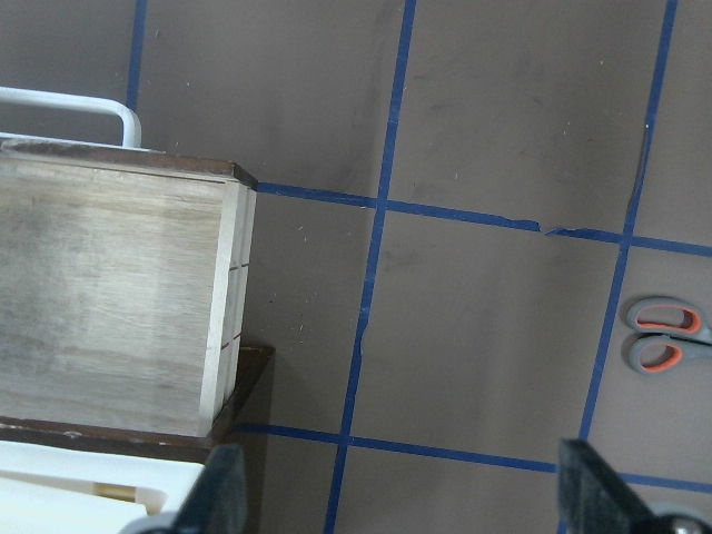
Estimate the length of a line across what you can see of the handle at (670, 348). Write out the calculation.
True size ≈ 3.1 cm
Endpoints: (670, 337), (670, 368)
Size in the image = 368 − 337 = 31 px
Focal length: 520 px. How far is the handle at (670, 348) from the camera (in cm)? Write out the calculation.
Distance = focal length × true size ÷ size in the image = 520 × 3.1 ÷ 31 = 52.0 cm
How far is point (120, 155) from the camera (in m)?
0.307
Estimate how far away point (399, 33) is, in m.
0.472
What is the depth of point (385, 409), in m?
0.518
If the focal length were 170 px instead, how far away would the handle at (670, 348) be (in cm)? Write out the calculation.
Distance = focal length × true size ÷ size in the image = 170 × 3.1 ÷ 31 = 17.0 cm
